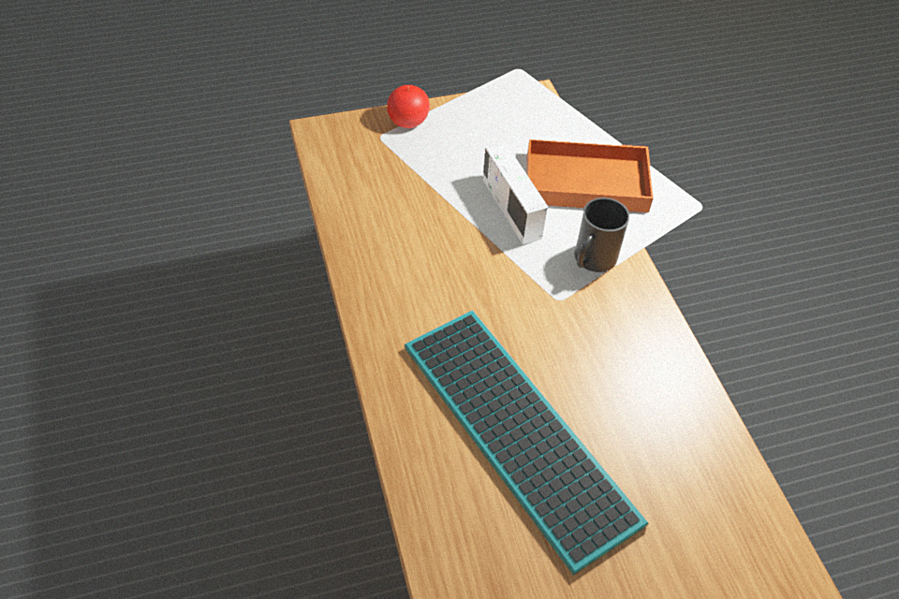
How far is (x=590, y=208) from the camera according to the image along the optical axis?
143.7 centimetres

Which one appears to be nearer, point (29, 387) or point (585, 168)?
point (585, 168)

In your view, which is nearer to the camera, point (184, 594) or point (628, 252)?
point (628, 252)

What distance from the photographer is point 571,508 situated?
117.6 centimetres

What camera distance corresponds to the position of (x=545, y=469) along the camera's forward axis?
1.212 meters

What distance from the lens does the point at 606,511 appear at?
1175 millimetres

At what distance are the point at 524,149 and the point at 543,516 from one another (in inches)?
29.95

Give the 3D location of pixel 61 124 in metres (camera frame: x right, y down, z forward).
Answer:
(-1.180, -0.534, 2.598)

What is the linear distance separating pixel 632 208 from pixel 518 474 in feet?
1.931

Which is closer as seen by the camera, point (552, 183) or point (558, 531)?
point (558, 531)

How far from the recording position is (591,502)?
118.7 centimetres

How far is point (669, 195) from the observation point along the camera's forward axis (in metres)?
1.588

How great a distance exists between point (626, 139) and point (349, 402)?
123.7cm

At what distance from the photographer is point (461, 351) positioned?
1.334 m

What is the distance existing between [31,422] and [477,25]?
75.63 inches

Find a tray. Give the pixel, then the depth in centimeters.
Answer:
(590, 173), 161.3 centimeters

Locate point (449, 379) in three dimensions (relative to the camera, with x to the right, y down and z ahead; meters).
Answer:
(-0.001, 0.122, 1.301)

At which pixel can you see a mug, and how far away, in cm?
[598, 241], 140.7 cm

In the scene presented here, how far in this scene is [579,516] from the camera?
3.838 ft
